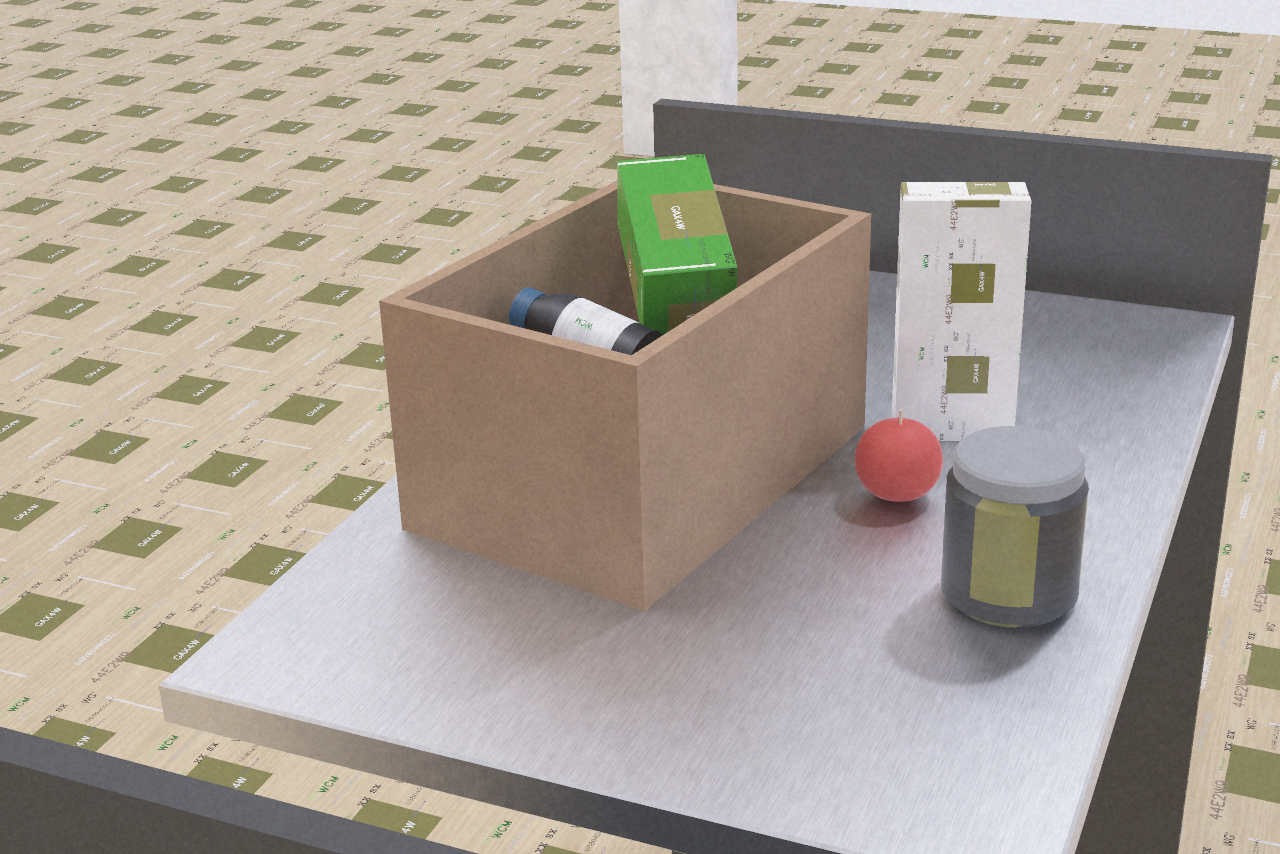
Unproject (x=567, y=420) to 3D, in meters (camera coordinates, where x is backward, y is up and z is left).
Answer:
(-1.104, 0.004, 0.045)

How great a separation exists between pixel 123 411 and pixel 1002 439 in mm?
2376

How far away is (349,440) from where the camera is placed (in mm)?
3064

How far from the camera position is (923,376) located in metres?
1.305

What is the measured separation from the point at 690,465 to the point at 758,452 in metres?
0.090

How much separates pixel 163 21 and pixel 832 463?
495.9cm

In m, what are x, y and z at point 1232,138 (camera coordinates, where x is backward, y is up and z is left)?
(-4.398, 0.707, -1.452)

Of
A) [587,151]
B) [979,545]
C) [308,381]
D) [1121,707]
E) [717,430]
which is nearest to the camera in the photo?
[979,545]

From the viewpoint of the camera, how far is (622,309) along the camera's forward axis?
1384mm

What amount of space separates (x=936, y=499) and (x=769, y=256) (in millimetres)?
222

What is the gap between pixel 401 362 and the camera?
3.831 feet

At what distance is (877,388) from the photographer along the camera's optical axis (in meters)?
1.412

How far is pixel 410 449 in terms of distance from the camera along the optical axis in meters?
1.196

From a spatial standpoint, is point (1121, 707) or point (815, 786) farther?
point (1121, 707)

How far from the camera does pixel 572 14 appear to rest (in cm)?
570.8

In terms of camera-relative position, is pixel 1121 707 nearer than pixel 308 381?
Yes

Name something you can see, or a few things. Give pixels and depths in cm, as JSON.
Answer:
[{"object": "jar", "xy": [1014, 526], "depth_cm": 106.5}]

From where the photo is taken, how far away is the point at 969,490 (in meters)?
1.079
